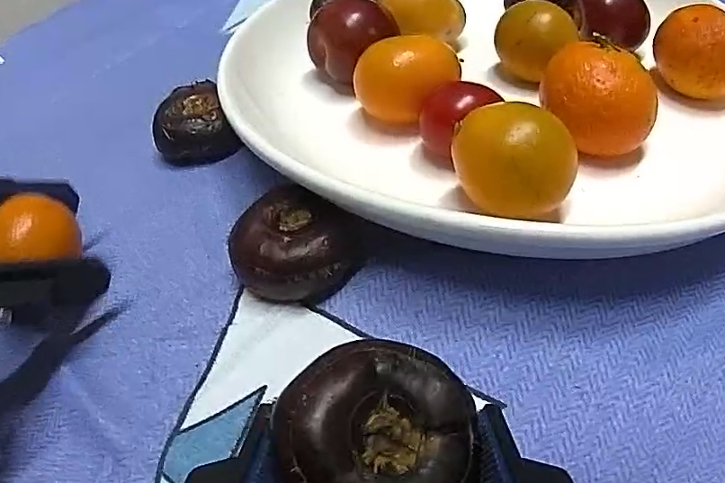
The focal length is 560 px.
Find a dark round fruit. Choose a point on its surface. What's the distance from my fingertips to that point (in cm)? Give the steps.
Where the fingertips would meet: at (386, 431), depth ≈ 12.9 cm
Dark round fruit: at (375, 451), depth ≈ 10.4 cm
Forward = object depth − fingertip depth = 10.4 − 12.9 = -2.5 cm
Right of the fingertips ≈ -0.2 cm
Down from the fingertips ≈ -0.3 cm
Distance = √(forward² + right² + down²) = √((-2.5)² + (-0.2)² + (-0.3)²) = 2.5 cm
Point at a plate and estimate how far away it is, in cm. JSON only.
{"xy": [710, 171], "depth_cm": 18.1}
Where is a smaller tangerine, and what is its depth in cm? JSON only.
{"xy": [395, 74], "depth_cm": 18.9}
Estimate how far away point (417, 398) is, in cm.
10.8
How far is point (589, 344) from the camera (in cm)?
14.9
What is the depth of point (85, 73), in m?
0.306
